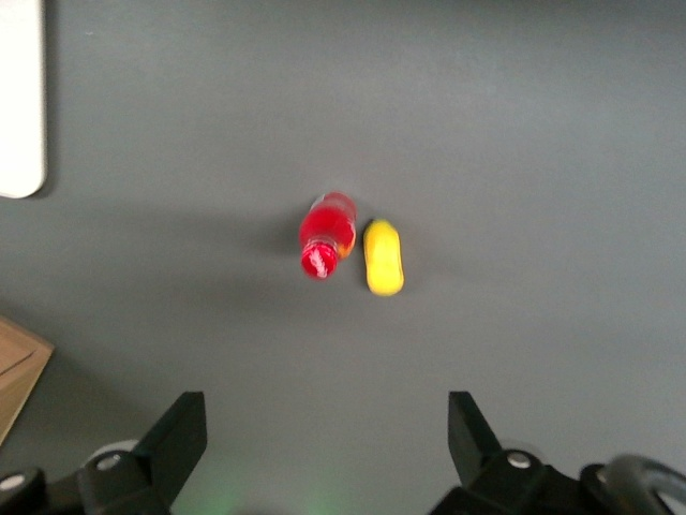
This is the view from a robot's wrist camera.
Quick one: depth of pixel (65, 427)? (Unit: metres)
0.576 metres.
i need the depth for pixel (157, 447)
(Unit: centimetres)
10.6 centimetres.
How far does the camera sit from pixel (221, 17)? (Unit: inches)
16.5 inches.
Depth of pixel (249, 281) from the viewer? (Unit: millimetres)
506 millimetres.
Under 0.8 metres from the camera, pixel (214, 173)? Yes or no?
Yes.
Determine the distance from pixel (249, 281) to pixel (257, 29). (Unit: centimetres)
27.8 centimetres.
